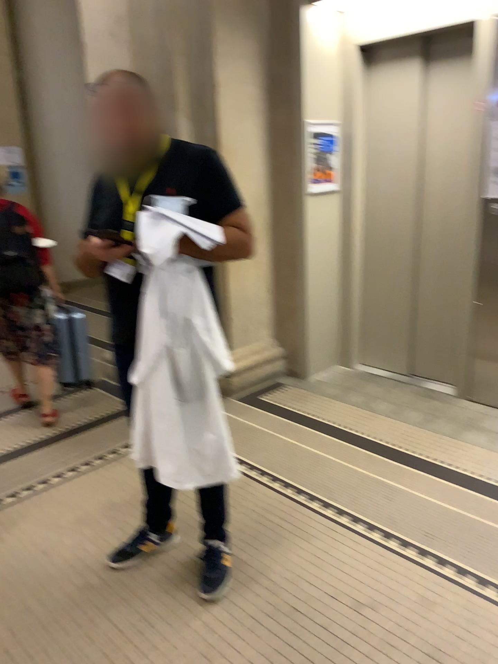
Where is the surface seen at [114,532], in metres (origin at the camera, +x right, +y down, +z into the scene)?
(-0.59, 0.87, 2.39)

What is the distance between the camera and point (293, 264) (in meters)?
3.82

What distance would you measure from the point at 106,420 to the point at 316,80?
2557 millimetres

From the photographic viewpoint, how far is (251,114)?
3547 millimetres

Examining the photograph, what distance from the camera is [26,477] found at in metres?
2.86

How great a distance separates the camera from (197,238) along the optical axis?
1621 millimetres

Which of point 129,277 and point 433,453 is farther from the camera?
point 433,453

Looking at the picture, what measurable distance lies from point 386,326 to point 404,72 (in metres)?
1.68

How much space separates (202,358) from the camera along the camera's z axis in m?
1.76

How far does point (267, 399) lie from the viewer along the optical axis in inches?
147

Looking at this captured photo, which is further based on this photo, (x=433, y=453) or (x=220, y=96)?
(x=220, y=96)

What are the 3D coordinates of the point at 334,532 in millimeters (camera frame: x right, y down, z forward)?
(356, 849, 2330)

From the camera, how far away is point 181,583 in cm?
206

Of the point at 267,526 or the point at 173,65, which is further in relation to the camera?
the point at 173,65

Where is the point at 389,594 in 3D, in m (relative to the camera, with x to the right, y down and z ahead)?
(0.50, 0.95, 1.98)

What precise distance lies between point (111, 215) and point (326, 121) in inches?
90.4

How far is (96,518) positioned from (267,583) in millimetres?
873

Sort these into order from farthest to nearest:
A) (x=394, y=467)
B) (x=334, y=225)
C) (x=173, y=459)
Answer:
(x=334, y=225) → (x=394, y=467) → (x=173, y=459)

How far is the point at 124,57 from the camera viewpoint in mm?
3342

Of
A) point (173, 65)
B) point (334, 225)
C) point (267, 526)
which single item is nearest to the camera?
point (267, 526)

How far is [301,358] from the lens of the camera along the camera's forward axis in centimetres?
403

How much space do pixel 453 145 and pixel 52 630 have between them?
10.6 feet

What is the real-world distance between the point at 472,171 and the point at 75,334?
104 inches
